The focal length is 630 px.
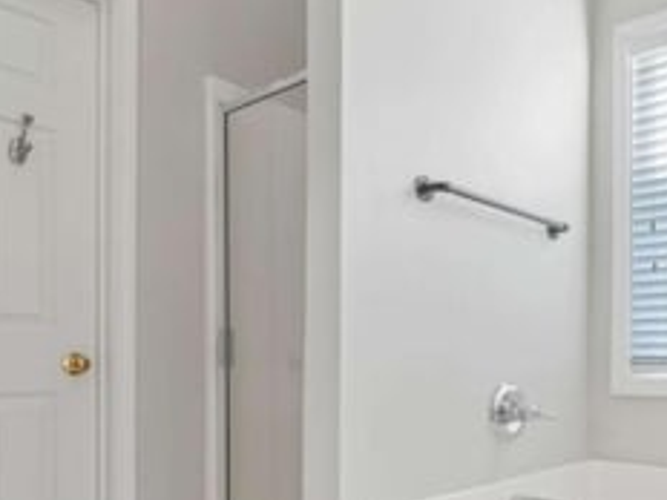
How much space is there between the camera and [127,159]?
7.32 ft

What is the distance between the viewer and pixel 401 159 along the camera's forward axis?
1494mm

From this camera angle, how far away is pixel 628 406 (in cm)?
175

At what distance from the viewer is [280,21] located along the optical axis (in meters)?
2.62

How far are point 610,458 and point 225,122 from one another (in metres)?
1.69

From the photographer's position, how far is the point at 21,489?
78.7 inches

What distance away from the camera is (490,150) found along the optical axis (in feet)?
5.53

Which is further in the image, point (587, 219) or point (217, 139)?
point (217, 139)

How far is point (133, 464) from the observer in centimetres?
210

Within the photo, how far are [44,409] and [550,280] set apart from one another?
147cm

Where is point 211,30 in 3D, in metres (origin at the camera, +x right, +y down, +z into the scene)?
(-0.31, -0.67, 2.47)

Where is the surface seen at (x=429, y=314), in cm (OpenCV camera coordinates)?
(24, 16, 149)

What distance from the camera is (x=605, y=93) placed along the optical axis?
1.99 metres

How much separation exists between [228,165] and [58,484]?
1.11 m

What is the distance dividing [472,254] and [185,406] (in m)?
1.13

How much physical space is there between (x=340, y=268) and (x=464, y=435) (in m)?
0.52

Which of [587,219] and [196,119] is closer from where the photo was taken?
[587,219]

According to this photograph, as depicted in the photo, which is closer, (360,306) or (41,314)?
(360,306)

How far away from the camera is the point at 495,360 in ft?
5.25

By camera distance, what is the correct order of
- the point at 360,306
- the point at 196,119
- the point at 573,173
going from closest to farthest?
1. the point at 360,306
2. the point at 573,173
3. the point at 196,119

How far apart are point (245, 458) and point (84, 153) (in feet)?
3.35

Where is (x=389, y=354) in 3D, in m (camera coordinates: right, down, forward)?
(0.14, 0.24, 1.41)

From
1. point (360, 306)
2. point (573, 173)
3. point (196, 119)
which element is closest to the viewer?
point (360, 306)
